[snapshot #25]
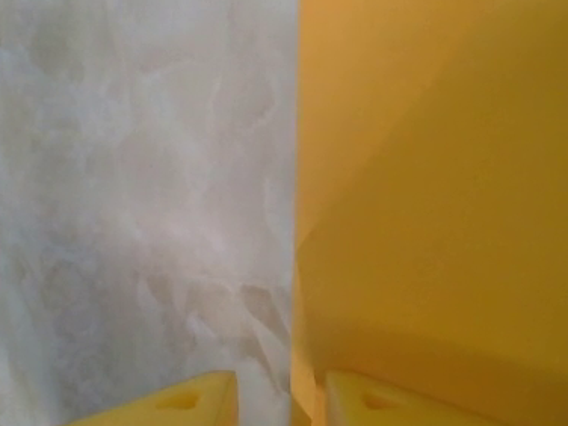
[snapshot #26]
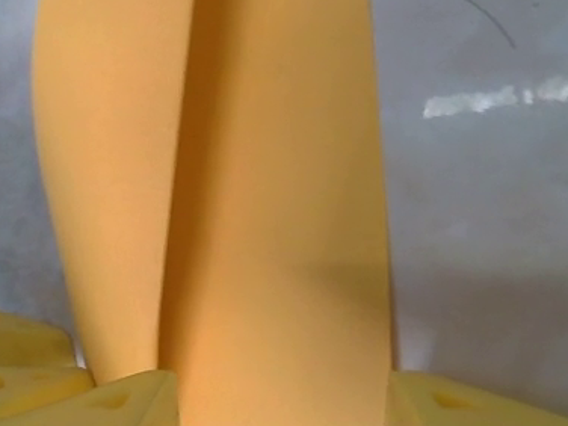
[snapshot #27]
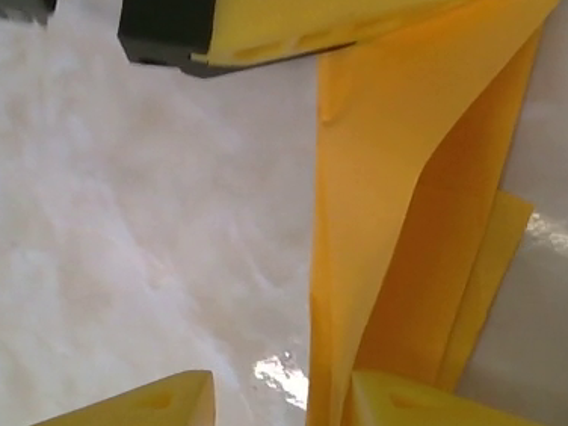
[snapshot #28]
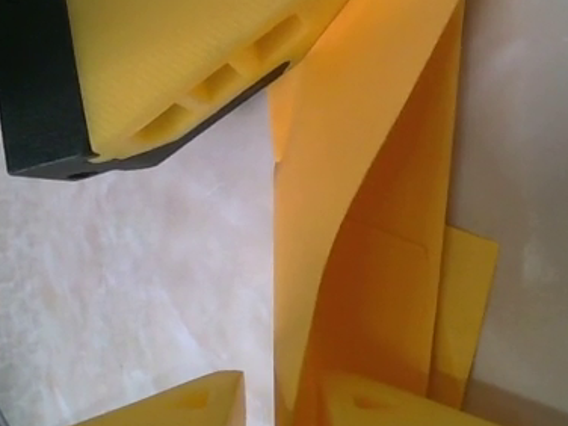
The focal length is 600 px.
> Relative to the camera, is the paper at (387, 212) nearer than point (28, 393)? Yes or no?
Yes.
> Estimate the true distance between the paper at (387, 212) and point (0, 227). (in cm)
27.7
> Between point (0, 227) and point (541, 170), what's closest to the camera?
point (541, 170)
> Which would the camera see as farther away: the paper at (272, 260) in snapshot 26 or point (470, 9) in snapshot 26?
paper at (272, 260) in snapshot 26
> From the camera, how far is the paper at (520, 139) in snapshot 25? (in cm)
6.8
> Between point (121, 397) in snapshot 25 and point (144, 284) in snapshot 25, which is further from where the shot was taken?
point (121, 397) in snapshot 25
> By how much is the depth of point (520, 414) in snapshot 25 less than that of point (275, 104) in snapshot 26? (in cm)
2.8
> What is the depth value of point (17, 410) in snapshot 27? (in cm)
17.7
